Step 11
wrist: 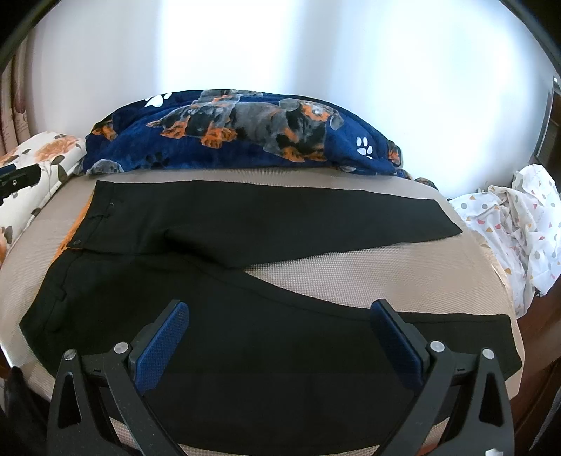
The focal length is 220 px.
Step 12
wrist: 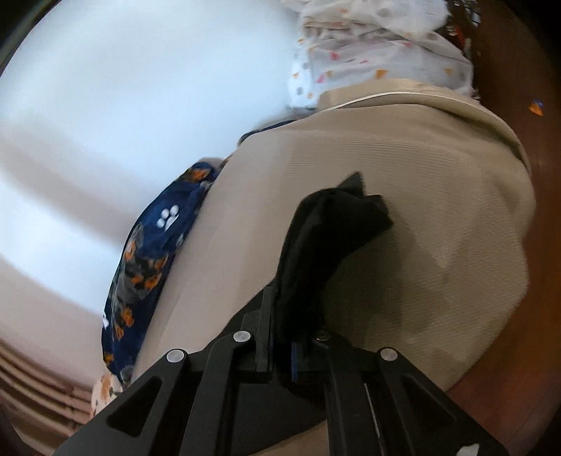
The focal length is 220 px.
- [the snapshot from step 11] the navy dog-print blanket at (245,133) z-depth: 40.3 cm.
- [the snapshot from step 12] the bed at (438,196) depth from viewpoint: 14.7 cm.
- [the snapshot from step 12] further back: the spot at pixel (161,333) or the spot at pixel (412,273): The spot at pixel (161,333).
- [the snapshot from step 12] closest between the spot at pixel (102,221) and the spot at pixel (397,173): The spot at pixel (397,173).
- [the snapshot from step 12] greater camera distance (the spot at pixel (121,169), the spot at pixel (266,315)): The spot at pixel (121,169).
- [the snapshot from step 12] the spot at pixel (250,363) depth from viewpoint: 6.9 cm.
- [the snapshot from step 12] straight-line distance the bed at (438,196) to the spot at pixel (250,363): 18.6 cm.
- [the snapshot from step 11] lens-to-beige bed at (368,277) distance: 29.3 cm.
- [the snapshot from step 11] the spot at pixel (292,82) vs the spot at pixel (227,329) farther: The spot at pixel (292,82).
